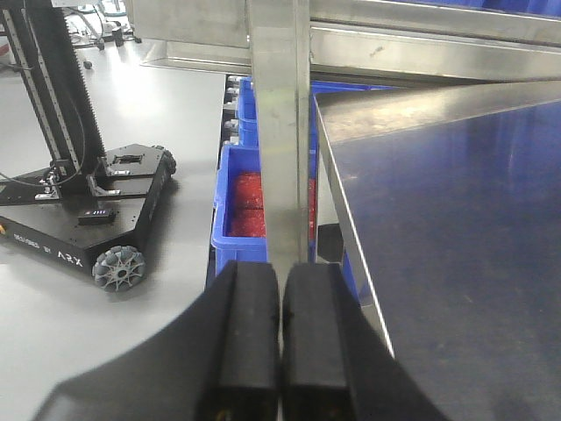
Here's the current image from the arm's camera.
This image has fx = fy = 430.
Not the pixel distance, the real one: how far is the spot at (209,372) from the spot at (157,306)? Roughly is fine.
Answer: 1258 mm
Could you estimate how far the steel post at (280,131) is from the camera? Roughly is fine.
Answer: 525 mm
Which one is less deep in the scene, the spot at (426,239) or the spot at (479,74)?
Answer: the spot at (426,239)
